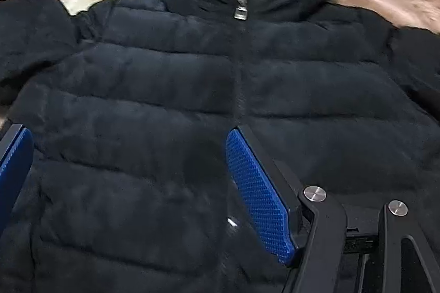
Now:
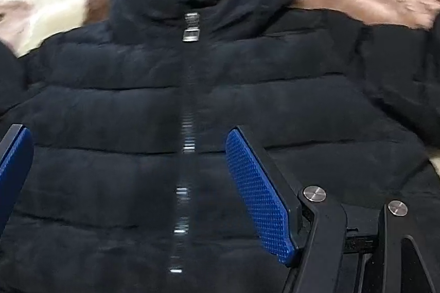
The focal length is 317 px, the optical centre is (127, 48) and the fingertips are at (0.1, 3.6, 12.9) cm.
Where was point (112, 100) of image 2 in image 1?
[167, 60]
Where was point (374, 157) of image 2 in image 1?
[404, 133]
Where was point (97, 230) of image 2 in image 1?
[152, 180]
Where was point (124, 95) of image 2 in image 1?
[178, 57]
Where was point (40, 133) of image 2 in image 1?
[92, 85]
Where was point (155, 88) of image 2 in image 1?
[209, 54]
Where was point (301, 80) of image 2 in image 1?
[339, 63]
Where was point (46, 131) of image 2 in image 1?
[98, 84]
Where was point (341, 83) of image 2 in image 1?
[374, 69]
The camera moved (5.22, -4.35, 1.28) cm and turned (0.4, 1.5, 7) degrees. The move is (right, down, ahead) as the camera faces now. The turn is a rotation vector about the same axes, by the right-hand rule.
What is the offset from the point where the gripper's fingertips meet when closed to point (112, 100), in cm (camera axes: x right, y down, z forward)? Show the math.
Same point in image 1: (167, 60)
Lens distortion: small
With the camera's turn undone = (167, 60) rotated by (-0.4, -1.5, -7) degrees = (160, 58)
Shift in x = 160 − 112 = 48 px
Pixels from centre = 160 − 127 = 33 px
Depth = (focal length × move right − pixels from centre × move ahead) ÷ shift = (317 × 5.22 − 33 × 1.28) ÷ 48 = (1654.74 − 42.24) ÷ 48 = 1612.5 ÷ 48 = 33.6 cm
Right of the camera = (x − centre x) × depth ÷ focal length = (112 − 127) × 33.6 ÷ 317 = -1.6 cm
Down from the camera = (y − centre y) × depth ÷ focal length = (100 − 48) × 33.6 ÷ 317 = 5.5 cm
Offset = (right, down, depth) − fingertips = (-1.6, 5.5, 33.6) − (0.1, 3.6, 12.9) = (-1.7, 1.9, 20.7) cm
Between the fingers? no
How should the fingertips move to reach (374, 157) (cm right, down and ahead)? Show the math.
Same point in image 1: (404, 133)
Lens distortion: too large to triangulate
Depth by eye ≈ 20.1 cm
Right of the camera ≈ 21.5 cm
Down from the camera ≈ 9.5 cm
Offset = (right, down, depth) − fingertips = (21.5, 9.5, 20.1) − (0.1, 3.6, 12.9) = (21.4, 5.9, 7.2) cm
Between the fingers? no
